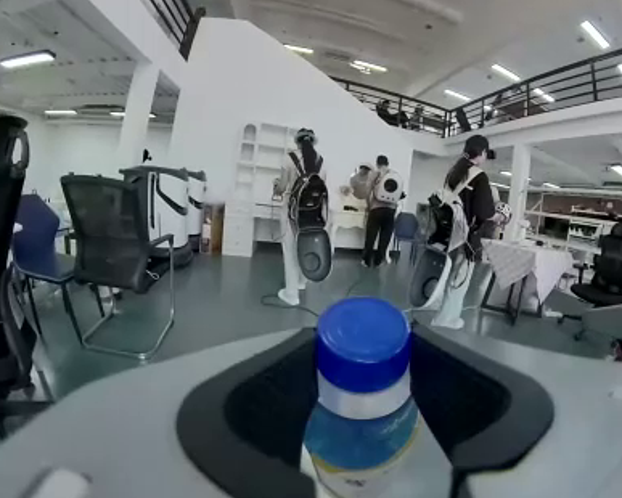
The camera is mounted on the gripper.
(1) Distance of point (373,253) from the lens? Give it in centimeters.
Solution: 361.9
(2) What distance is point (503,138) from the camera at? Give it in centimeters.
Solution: 343.0
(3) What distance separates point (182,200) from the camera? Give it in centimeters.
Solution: 260.4
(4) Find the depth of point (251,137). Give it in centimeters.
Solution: 340.4
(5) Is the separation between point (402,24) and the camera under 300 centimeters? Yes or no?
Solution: no
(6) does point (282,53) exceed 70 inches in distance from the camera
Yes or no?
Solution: yes
